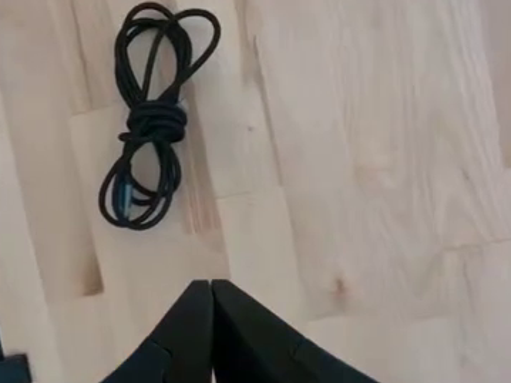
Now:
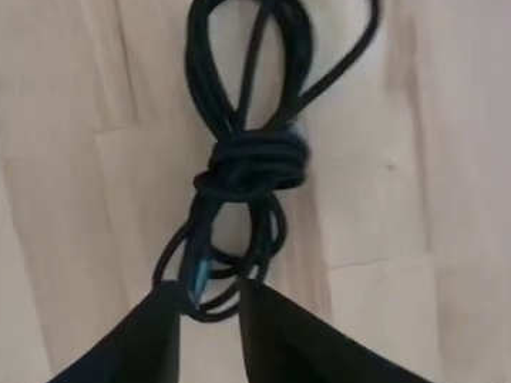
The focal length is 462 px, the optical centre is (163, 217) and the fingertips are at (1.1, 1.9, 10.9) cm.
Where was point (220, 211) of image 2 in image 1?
[136, 152]
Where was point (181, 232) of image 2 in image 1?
[113, 169]
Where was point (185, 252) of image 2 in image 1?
[115, 181]
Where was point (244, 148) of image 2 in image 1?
[145, 110]
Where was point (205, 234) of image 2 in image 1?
[126, 166]
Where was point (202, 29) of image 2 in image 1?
[123, 48]
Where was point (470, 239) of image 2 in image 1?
[307, 175]
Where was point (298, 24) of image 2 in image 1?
[180, 39]
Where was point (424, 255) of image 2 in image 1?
[278, 187]
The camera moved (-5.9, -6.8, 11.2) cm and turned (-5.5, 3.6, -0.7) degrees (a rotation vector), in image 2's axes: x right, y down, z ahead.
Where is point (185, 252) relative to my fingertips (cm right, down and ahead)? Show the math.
Match in image 1: (115, 181)
Lens distortion: small
Without the rotation = (115, 181) rotated by (5.5, -3.6, 0.7) degrees = (85, 135)
Disparity in y = 135 - 252 = -117 px
Pixels from centre = 135 - 217 = -82 px
Depth = (focal length · move down - pixels from centre · move ahead) / disparity = (462 · (-6.8) - (-82) · 11.2) / (-117) = (-3141.6 - (-918.4)) / (-117) = -2223.2 / (-117) = 19.0 cm
Right of the camera = (x - centre x) · depth / focal length = (185 - 163) · 19.0 / 462 = 0.9 cm
Down from the camera = (y - centre y) · depth / focal length = (252 - 217) · 19.0 / 462 = 1.4 cm
From the fingertips = (right, down, depth) - fingertips = (0.9, 1.4, 19.0) - (1.1, 1.9, 10.9) = (-0.2, -0.5, 8.1) cm
Would the fingertips close on that exact spot? no
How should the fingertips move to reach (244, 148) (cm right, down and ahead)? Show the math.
Match in image 1: (145, 110)
Lens distortion: small
Without the rotation = (145, 110) rotated by (5.5, -3.6, 0.7) degrees = (117, 61)
Disparity in x = 117 - 244 = -127 px
Pixels from centre = 117 - 163 = -46 px
Depth = (focal length · move right - pixels from centre · move ahead) / disparity = (462 · (-5.9) - (-46) · 11.2) / (-127) = (-2725.8 - (-515.2)) / (-127) = -2210.6 / (-127) = 17.4 cm
Right of the camera = (x - centre x) · depth / focal length = (244 - 163) · 17.4 / 462 = 3.1 cm
Down from the camera = (y - centre y) · depth / focal length = (148 - 217) · 17.4 / 462 = -2.6 cm
From the fingertips = (right, down, depth) - fingertips = (3.1, -2.6, 17.4) - (1.1, 1.9, 10.9) = (2.0, -4.5, 6.5) cm
Would the fingertips close on that exact spot? no
